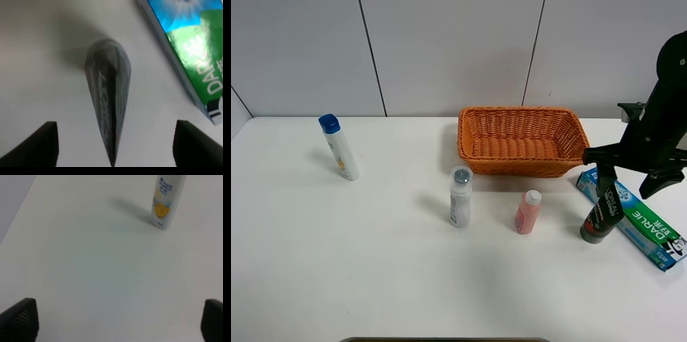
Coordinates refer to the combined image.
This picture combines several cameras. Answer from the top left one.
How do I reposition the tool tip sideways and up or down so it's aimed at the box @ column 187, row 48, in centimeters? I'd say 7.0 centimetres right and 2.8 centimetres up.
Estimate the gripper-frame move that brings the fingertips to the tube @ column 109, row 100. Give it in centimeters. 0.5 centimetres left, 1.6 centimetres up and 1.7 centimetres forward in the gripper frame.
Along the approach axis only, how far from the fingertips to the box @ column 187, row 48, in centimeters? Looks like 10.2 centimetres.
